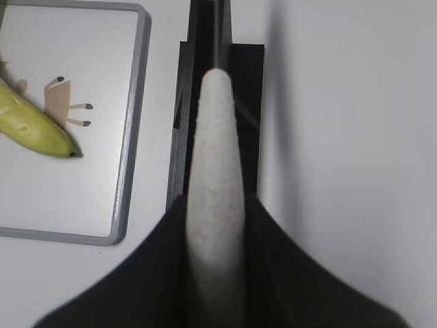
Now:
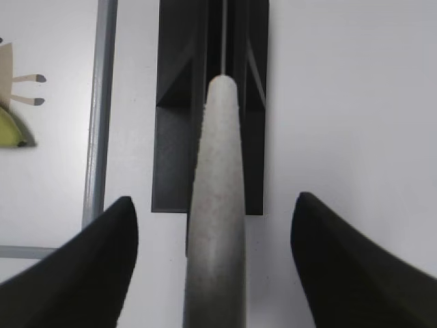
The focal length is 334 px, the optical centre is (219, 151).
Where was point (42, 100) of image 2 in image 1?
[89, 123]
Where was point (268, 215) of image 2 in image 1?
hidden
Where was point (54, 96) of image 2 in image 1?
[98, 121]
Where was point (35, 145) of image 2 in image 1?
[82, 156]
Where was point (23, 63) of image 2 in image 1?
[77, 95]
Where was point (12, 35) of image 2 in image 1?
[70, 74]
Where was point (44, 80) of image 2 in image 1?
[91, 107]
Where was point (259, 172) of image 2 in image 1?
[254, 182]
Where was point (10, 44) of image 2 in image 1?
[69, 81]
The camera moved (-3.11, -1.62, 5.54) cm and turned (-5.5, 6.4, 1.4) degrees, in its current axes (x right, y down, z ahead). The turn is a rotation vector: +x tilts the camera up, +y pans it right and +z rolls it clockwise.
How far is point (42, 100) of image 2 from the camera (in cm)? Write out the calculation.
Match in image 1: (89, 123)
Lens distortion: small
Corrected for the turn = (89, 123) rotated by (5.5, -6.4, -1.4) degrees = (41, 92)
Parallax in y = 92 - 100 = -8 px, too small to triangulate
Estimated depth ≈ 22.7 cm
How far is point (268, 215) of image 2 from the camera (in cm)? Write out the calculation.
Match in image 1: hidden, so can't triangulate
Estimated depth ≈ 24.1 cm
